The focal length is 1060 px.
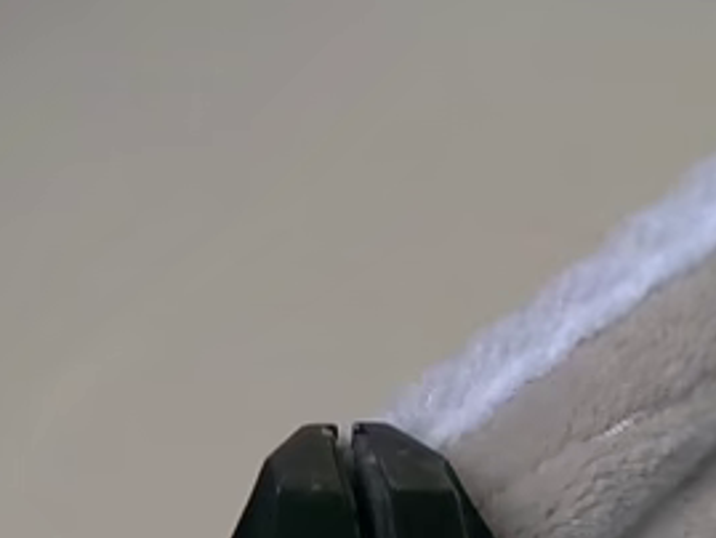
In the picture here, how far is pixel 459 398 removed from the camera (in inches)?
5.65

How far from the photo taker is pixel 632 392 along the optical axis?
0.135 m

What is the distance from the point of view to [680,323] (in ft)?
0.445

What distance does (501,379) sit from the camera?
0.465 feet

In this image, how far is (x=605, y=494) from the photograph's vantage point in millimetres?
132

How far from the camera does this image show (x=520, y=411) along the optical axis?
13.9cm
